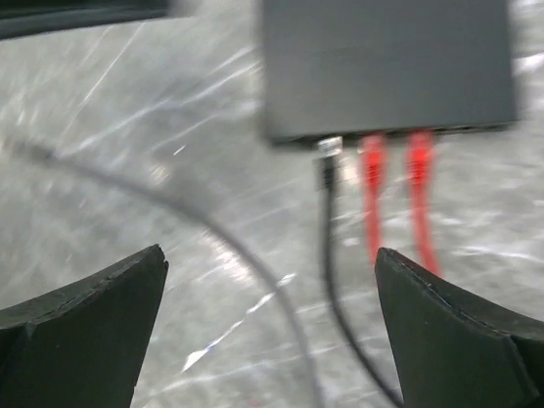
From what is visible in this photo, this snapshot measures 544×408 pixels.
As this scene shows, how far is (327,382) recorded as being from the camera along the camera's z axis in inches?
10.04

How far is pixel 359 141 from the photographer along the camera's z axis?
262 mm

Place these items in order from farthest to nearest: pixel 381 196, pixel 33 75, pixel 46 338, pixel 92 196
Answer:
pixel 33 75 → pixel 92 196 → pixel 381 196 → pixel 46 338

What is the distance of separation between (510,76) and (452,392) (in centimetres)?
20.8

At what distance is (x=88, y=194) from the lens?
1.001ft

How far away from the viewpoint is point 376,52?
9.45 inches

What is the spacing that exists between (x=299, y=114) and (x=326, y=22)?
0.207 feet

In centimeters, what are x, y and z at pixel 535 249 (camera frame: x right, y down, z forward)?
(16.5, 2.8, 23.4)

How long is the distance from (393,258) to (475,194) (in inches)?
5.84

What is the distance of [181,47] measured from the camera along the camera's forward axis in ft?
0.97

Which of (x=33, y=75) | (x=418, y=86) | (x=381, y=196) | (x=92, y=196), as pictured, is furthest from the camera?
(x=33, y=75)

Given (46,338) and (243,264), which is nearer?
(46,338)

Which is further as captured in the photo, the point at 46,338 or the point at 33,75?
the point at 33,75

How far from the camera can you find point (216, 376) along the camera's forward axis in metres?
0.27

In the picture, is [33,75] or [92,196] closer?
[92,196]

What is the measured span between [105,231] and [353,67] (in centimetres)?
21.8

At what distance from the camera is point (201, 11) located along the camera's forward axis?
0.971ft

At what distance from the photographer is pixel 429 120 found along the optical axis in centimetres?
23.0

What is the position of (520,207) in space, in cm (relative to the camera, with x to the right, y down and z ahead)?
(15.7, 0.2, 23.8)

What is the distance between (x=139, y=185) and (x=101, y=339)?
0.21m

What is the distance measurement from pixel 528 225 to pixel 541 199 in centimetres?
1.8

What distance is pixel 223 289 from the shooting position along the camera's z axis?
27.5 cm

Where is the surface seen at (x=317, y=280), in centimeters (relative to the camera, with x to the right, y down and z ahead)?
(3.1, 5.2, 26.2)
